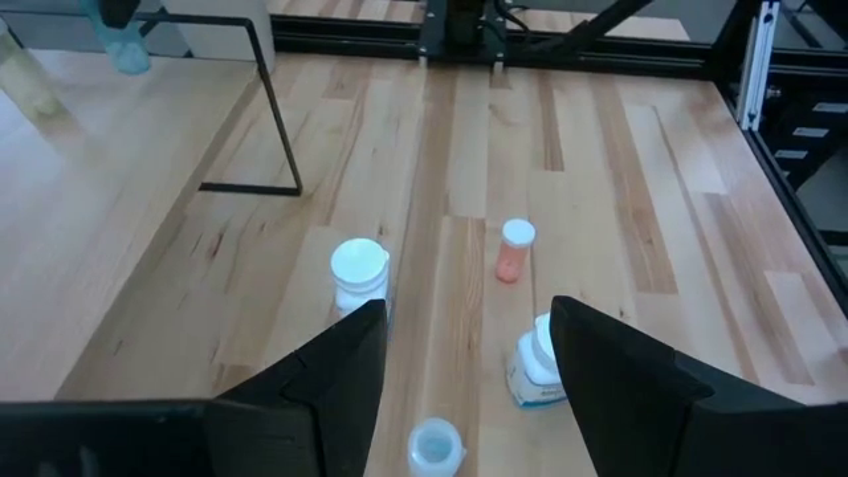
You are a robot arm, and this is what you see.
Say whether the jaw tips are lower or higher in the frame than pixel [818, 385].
Higher

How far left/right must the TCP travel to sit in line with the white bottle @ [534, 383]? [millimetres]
60 millimetres to the right

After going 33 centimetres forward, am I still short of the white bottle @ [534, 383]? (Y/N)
N

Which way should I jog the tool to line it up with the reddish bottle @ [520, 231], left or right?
Right

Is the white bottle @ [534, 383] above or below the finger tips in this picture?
Below

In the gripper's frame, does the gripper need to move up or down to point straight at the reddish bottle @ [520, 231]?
Down

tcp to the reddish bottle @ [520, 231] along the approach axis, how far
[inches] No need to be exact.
~9 inches

